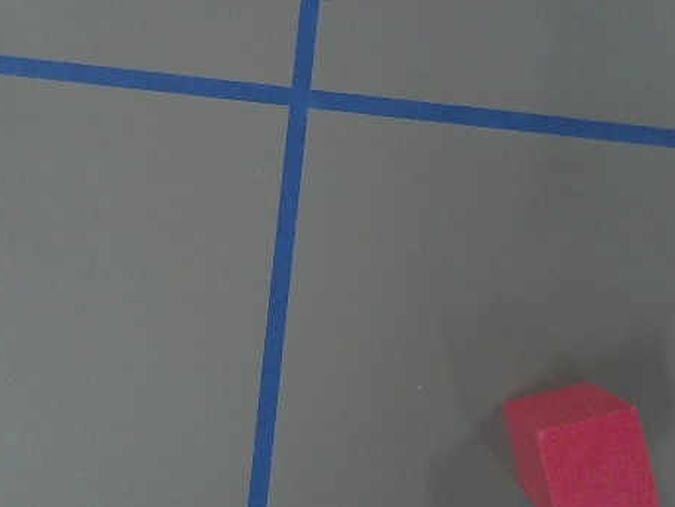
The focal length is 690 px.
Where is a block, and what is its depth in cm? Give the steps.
Position in the image: (578, 441)
Endpoints: (519, 470), (644, 441)
Span in the image = sqrt((644 - 519)**2 + (470 - 441)**2) = 128 px
True span ~ 6.2 cm
Distance = focal length * true span / span in the image = 690 * 6.2 / 128 = 33.4 cm
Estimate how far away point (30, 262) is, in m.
0.361
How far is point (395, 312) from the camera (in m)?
0.364
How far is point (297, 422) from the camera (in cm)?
36.3
